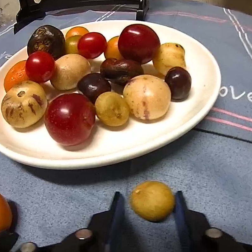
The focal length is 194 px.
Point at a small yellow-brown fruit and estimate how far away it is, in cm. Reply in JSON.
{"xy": [152, 200], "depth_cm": 10.8}
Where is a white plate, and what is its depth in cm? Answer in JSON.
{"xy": [89, 160], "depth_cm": 10.5}
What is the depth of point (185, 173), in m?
0.139
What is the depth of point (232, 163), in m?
0.144
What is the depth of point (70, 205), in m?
0.122
